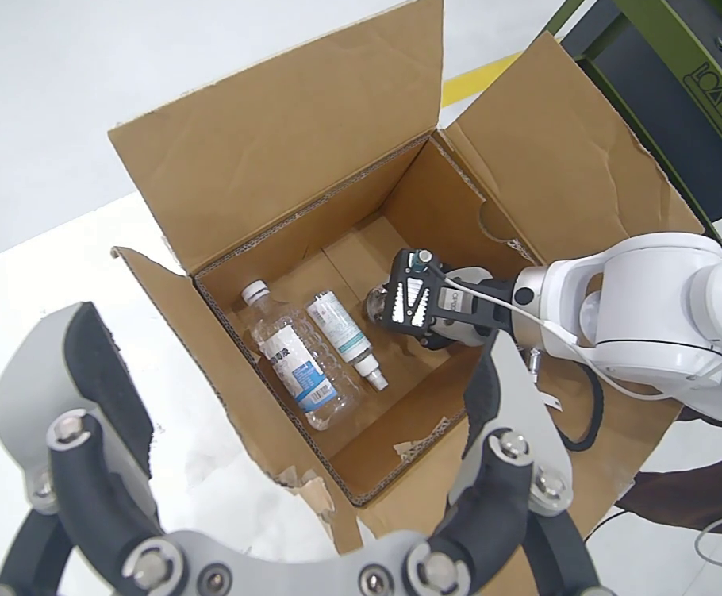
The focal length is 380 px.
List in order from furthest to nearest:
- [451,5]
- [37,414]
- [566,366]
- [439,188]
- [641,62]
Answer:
[451,5], [641,62], [439,188], [566,366], [37,414]

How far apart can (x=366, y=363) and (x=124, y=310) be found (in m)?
0.298

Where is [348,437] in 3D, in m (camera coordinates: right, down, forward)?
(-0.014, 0.170, 0.458)

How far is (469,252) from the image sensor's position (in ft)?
1.579

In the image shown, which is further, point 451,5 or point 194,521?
point 451,5

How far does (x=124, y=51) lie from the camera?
1.153 metres

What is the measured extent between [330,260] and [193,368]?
22.5cm

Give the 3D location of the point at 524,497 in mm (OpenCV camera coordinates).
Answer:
(32, 40, 78)

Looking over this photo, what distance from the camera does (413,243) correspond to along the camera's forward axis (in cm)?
55.2

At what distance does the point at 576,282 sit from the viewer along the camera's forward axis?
1.073 feet

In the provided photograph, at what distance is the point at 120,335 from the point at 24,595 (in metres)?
0.412

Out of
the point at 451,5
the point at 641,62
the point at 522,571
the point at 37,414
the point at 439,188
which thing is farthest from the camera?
the point at 451,5

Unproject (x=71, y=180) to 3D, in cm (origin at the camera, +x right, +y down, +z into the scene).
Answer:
(-83.4, -34.8, 98.0)

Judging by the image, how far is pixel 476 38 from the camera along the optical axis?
1.745 metres

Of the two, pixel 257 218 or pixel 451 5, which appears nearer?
pixel 257 218

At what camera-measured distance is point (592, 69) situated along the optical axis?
3.657ft

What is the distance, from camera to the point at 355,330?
466 mm

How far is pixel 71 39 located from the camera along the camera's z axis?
1.101 meters

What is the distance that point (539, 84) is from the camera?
0.375 meters

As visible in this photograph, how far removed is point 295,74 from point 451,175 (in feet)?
0.700

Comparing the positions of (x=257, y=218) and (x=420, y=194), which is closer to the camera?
(x=257, y=218)

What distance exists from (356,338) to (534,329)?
19.9 cm

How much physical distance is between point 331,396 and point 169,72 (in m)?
1.314
